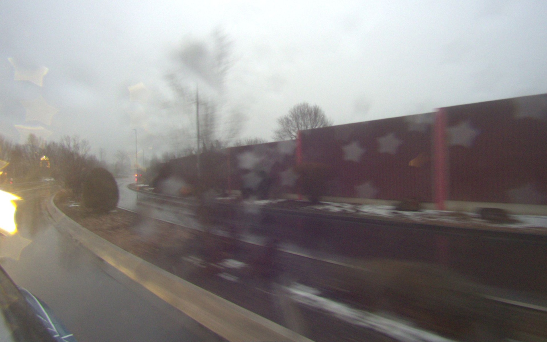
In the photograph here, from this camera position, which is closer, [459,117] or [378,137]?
[459,117]

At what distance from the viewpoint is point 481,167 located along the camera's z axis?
870 centimetres

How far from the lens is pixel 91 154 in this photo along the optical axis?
16410mm

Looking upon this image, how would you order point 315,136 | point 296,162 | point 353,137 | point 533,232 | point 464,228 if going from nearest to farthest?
1. point 533,232
2. point 464,228
3. point 353,137
4. point 315,136
5. point 296,162

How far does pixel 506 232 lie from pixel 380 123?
5510mm

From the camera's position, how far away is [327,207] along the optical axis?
34.4ft

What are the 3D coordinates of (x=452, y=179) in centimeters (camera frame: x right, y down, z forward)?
(596, 30, 923)

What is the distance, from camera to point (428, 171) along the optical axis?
382 inches

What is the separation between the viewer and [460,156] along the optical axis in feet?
29.6

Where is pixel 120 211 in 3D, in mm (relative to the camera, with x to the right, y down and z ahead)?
(-5840, 1583, 11197)

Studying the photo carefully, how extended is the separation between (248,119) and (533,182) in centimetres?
837

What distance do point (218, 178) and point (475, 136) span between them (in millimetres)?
8237

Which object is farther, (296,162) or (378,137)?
(296,162)

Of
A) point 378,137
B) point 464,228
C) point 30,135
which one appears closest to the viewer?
point 464,228

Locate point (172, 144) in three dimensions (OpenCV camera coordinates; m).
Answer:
(-1.57, -0.40, 4.60)

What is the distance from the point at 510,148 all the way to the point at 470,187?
148cm

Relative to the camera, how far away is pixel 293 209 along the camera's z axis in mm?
10918

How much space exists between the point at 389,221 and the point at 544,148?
14.9ft

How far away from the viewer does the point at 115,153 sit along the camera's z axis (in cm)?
4188

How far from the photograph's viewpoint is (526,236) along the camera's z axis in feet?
20.0

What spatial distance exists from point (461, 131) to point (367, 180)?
11.4 ft

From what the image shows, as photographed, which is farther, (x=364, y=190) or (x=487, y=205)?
(x=364, y=190)

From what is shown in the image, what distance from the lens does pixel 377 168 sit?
10.9m
